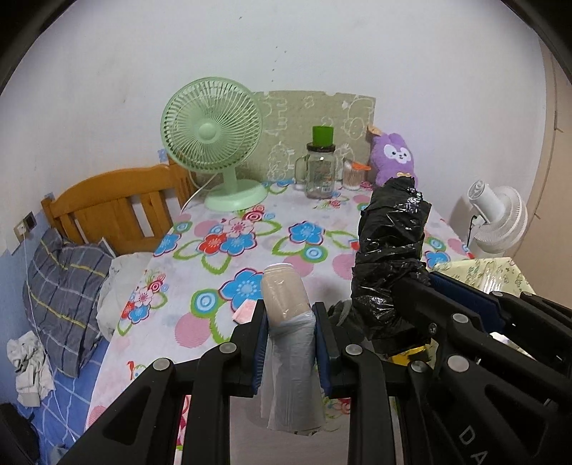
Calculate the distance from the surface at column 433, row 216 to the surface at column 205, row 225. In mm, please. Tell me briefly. Approximately 588 mm.
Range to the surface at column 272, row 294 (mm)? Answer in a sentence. It's about 111 mm away.
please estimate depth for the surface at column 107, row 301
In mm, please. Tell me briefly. Close to 399 mm.
